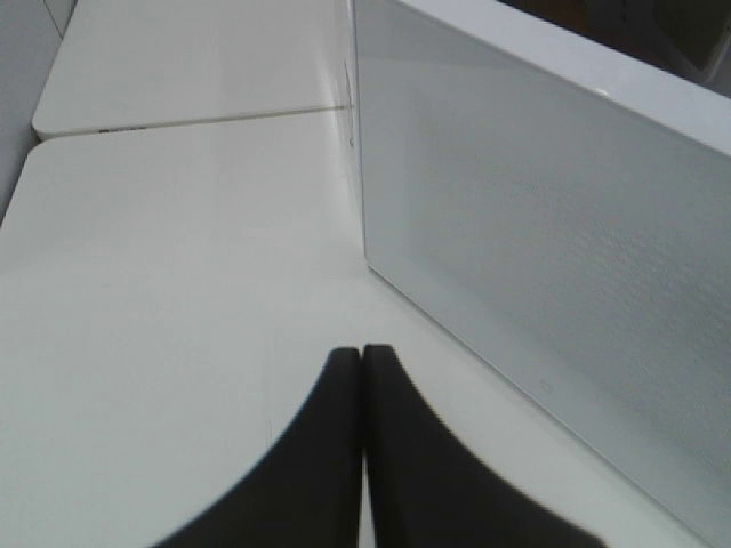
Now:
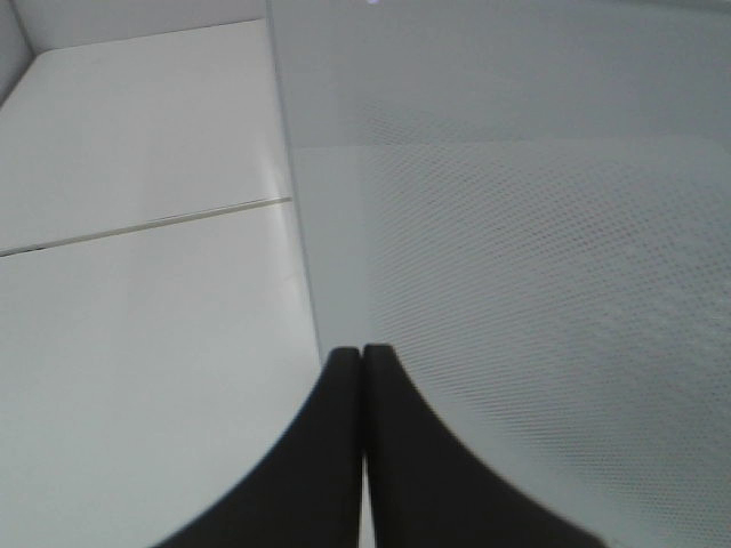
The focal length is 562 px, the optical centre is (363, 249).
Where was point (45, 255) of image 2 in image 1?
[144, 136]
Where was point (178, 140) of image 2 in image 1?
[247, 36]
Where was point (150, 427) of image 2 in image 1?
[238, 281]
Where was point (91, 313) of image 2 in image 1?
[188, 191]
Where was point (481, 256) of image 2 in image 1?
[482, 202]
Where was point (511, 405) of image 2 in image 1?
[490, 295]
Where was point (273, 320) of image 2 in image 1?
[327, 212]
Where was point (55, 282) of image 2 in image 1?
[156, 161]
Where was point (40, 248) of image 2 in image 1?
[139, 129]
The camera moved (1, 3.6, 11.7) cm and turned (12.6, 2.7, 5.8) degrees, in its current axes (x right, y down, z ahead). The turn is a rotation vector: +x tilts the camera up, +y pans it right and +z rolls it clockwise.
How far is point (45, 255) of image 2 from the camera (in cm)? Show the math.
Match in image 1: (144, 136)
Lens distortion: small
Corrected for the turn = (144, 136) rotated by (-12.6, -2.7, -5.8) degrees = (112, 284)
Disparity in x = 112 − 45 = 67 px
Pixels from centre = 112 − 363 = -251 px
Depth = (focal length × move right − pixels from centre × move ahead) ÷ disparity = (562 × 1 − (-251) × 11.7) ÷ 67 = (562 − (-2936.7)) ÷ 67 = 3498.7 ÷ 67 = 52.2 cm
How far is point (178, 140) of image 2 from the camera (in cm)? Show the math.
Match in image 1: (247, 36)
Lens distortion: small
Corrected for the turn = (247, 36) rotated by (-12.6, -2.7, -5.8) degrees = (212, 180)
Disparity in y = 180 − 140 = 40 px
Pixels from centre = 180 − 249 = -69 px
Depth = (focal length × move down − pixels from centre × move ahead) ÷ disparity = (562 × 3.6 − (-69) × 11.7) ÷ 40 = (2023.2 − (-807.3)) ÷ 40 = 2830.5 ÷ 40 = 70.8 cm
